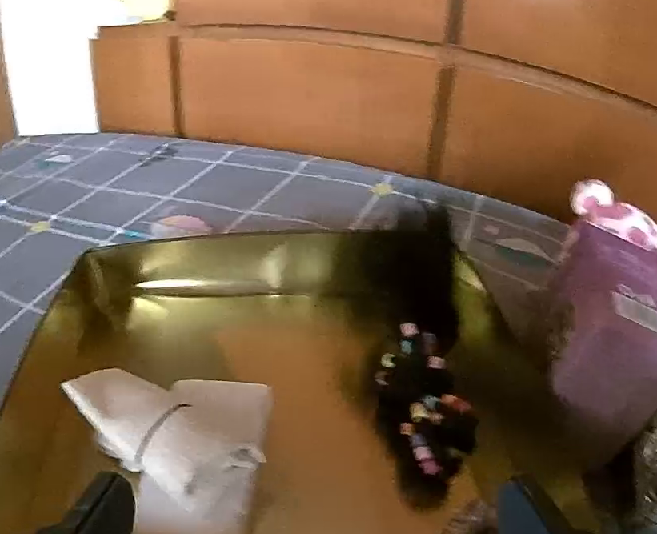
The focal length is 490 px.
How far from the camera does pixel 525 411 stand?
0.245 meters

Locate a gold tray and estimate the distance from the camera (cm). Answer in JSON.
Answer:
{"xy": [31, 373], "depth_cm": 24.1}

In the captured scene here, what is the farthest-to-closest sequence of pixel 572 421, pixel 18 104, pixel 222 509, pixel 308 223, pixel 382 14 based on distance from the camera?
pixel 18 104 > pixel 382 14 > pixel 308 223 > pixel 572 421 > pixel 222 509

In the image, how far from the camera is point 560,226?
50.3 cm

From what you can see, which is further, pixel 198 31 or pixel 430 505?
pixel 198 31

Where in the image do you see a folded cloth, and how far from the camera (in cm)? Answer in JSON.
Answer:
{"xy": [191, 453], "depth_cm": 19.8}

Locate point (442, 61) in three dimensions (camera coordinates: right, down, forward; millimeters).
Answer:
(133, -244, 532)

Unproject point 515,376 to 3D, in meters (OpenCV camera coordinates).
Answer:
(0.106, 0.059, 0.259)

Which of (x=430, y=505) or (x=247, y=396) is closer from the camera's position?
(x=430, y=505)

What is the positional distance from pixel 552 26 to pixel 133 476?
56.4cm

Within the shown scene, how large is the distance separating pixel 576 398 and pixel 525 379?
0.033 metres

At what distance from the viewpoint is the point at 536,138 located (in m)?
0.526

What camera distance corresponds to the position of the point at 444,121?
0.566 m

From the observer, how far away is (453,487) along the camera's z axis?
0.242 m

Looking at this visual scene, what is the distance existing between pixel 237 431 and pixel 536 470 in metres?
0.157

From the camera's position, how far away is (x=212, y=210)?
1.623ft

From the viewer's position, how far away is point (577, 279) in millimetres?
267

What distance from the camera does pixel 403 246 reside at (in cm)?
31.4

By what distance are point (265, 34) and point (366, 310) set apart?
1.411 ft
